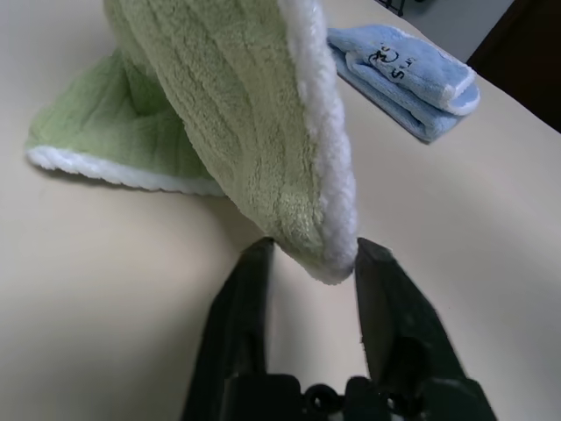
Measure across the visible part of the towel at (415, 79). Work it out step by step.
Real size ≈ 15.0 cm
Edges: (351, 28), (461, 116)
Apparent size = √((461 - 351)² + (116 - 28)²) = 141 px
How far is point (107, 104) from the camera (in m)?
0.20
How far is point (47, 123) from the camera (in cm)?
17.4
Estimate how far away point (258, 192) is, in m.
0.12
